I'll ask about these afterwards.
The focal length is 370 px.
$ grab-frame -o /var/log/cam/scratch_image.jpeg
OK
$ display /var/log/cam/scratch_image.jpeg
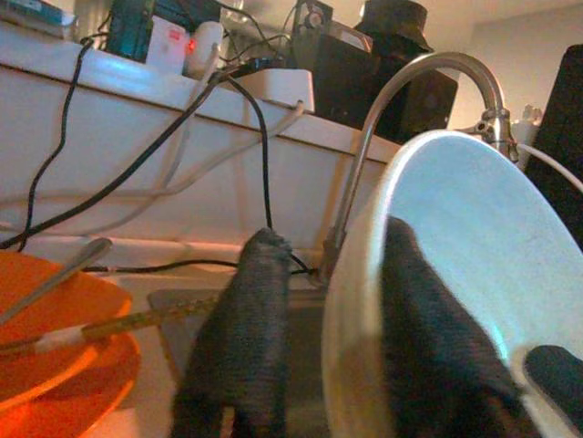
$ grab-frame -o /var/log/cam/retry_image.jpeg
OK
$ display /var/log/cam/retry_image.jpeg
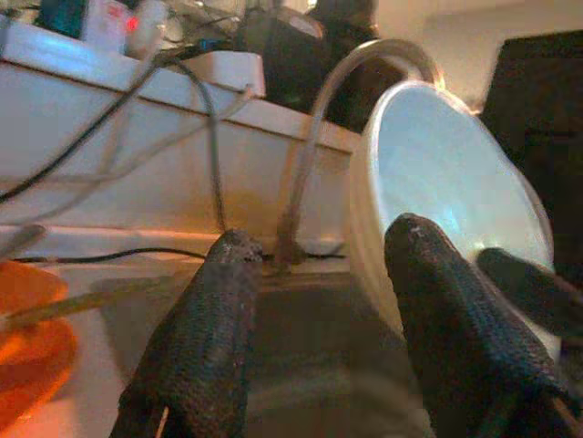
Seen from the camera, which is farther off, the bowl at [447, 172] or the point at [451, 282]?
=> bowl at [447, 172]
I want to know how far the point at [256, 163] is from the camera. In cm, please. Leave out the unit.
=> 54.0
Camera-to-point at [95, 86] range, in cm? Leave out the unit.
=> 38.0
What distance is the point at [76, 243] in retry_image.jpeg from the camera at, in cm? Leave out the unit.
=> 42.7
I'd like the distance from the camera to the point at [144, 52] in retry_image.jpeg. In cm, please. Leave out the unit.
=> 40.4
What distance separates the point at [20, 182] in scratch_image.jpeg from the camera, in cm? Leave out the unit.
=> 36.8
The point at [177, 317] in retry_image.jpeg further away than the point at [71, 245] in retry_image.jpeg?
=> No.
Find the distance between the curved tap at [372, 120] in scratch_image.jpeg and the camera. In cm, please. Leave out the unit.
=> 51.1
